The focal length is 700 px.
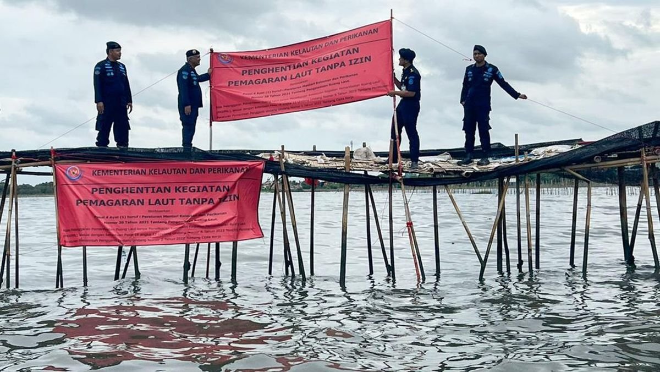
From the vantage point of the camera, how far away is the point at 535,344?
32.4 feet

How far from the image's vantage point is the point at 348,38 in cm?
1391

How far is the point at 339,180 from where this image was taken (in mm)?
14133

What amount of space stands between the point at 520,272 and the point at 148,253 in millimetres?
12800

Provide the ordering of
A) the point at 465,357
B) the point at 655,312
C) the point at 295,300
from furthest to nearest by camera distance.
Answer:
the point at 295,300, the point at 655,312, the point at 465,357

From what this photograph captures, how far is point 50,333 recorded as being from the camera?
10852mm

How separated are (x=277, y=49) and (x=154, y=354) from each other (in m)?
7.13

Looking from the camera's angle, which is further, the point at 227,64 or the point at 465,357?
the point at 227,64

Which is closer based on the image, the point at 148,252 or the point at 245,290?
the point at 245,290

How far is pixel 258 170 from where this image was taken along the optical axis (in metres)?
13.7

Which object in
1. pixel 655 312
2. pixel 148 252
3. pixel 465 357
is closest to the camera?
pixel 465 357

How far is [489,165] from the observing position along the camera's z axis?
578 inches

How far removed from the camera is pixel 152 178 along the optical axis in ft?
44.0

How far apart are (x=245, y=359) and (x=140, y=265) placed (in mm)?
11753

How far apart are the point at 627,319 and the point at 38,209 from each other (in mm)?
64714

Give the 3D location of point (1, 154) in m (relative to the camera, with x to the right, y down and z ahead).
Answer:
(-6.36, -0.61, 13.66)

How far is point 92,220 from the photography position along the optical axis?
43.7 feet

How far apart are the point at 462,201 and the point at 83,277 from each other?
215 feet

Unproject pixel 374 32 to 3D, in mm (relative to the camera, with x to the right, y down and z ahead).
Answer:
(873, -2983, 13719)

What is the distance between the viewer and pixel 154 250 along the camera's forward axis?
25.2 metres

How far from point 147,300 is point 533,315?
23.9 ft

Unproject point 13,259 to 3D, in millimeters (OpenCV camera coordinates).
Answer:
(-9968, 2312, 22188)
